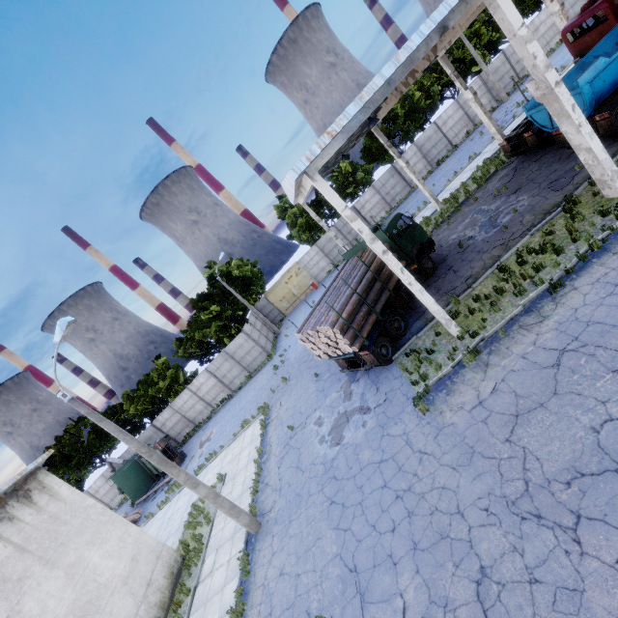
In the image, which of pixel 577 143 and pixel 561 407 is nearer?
pixel 561 407

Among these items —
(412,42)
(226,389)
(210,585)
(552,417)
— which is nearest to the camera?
(552,417)

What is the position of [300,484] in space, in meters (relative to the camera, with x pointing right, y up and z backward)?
(-0.33, -7.01, -12.35)

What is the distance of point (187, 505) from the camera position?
1947cm

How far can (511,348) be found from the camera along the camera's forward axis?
30.6 ft

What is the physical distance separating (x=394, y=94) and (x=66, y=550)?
25.0m

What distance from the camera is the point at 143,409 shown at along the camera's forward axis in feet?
113

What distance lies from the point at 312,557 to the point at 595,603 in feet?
23.0

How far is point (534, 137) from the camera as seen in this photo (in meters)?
16.6

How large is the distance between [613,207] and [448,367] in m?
7.32

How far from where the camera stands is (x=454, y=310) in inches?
507

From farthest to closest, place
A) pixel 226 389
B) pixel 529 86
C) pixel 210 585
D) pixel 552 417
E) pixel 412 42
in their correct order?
pixel 226 389
pixel 210 585
pixel 529 86
pixel 412 42
pixel 552 417

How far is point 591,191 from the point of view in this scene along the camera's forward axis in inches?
460

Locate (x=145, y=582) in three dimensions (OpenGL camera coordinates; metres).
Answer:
(-6.92, -11.57, -13.06)

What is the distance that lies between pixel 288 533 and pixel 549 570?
813 cm

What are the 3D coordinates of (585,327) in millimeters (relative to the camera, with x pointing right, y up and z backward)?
(7176, -488, -8016)

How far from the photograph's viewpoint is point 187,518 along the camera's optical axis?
17.8 meters

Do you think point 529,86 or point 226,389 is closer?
point 529,86

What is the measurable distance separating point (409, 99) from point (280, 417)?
36.6 metres

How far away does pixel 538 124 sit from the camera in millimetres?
14203

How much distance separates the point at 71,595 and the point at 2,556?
9.00 ft

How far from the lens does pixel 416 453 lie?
9211 millimetres

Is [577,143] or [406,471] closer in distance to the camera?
[406,471]
